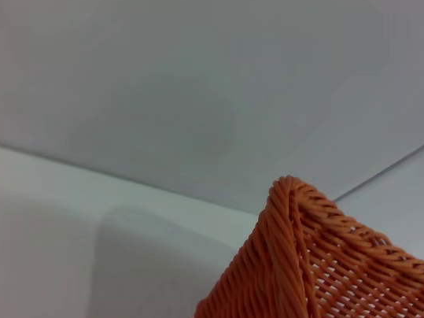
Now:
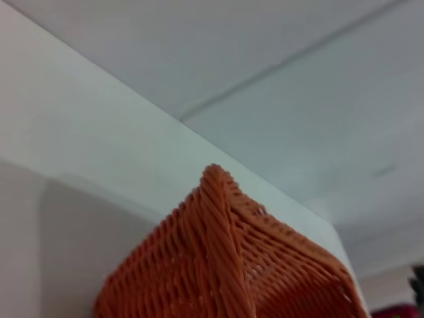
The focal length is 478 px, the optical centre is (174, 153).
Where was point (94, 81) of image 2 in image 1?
[196, 210]
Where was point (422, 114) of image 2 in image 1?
out of view
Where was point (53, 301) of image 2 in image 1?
out of view
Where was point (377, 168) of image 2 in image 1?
out of view
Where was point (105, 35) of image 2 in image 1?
[199, 168]
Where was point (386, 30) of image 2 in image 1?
out of view
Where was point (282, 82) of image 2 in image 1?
[401, 167]
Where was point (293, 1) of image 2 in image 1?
[397, 98]
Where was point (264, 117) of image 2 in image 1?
[388, 200]
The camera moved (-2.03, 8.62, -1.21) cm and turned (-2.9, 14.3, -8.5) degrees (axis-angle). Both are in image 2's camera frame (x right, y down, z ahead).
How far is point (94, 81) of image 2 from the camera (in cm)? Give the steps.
Same point in image 1: (196, 210)
Lens distortion: small
With the camera's turn undone = (196, 210) rotated by (2.9, -14.3, 8.5) degrees = (69, 180)
Disparity in y = 180 − 81 = 99 px
Pixels from centre = 180 − 153 = 27 px
Depth = (focal length × move down − pixels from centre × move ahead) ÷ disparity = (478 × 8.62 − 27 × (-1.21)) ÷ 99 = (4120.36 − (-32.67)) ÷ 99 = 4153.03 ÷ 99 = 41.9 cm
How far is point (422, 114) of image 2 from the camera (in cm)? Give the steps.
Same point in image 1: out of view, so can't triangulate
Depth ≈ 61.3 cm
